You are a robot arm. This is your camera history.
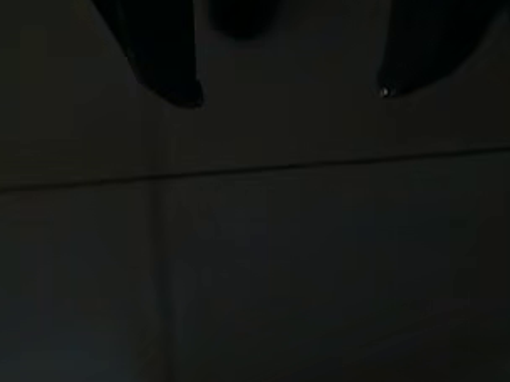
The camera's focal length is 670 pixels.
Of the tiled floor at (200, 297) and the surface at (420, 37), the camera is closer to the surface at (420, 37).
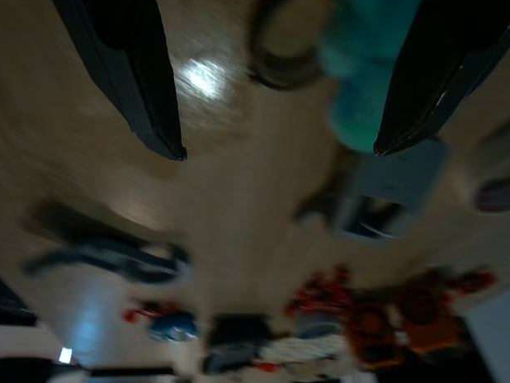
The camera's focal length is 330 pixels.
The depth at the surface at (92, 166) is 0.242 meters.
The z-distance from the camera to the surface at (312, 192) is 0.286 meters.
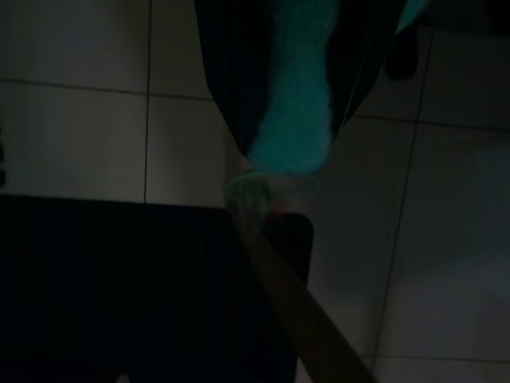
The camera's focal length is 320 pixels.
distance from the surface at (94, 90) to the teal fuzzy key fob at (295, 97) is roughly 0.721 meters
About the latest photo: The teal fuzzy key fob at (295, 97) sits 0.069 meters from the camera.
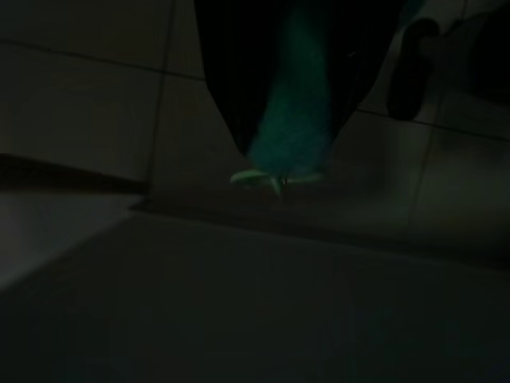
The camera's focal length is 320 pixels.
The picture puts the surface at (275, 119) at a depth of 0.076 meters.
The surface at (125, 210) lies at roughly 0.687 meters from the camera.
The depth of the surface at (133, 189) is 0.665 meters.
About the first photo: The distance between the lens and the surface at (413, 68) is 0.096 meters.
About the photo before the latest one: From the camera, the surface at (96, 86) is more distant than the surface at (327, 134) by 0.588 meters.
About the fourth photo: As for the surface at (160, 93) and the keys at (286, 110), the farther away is the surface at (160, 93).
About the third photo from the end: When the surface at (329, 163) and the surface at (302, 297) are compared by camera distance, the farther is the surface at (302, 297).
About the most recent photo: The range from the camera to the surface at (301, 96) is 0.071 meters.
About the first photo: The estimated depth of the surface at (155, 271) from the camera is 0.684 meters.
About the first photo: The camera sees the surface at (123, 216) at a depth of 0.677 meters.
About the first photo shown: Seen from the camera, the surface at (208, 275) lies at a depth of 0.688 meters.
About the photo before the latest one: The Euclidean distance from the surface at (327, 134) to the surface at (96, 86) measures 0.721 meters.
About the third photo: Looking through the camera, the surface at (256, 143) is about 0.081 meters away.
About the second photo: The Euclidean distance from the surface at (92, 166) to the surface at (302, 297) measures 0.366 meters.
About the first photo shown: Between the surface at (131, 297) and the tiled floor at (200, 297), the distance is 0.071 meters.
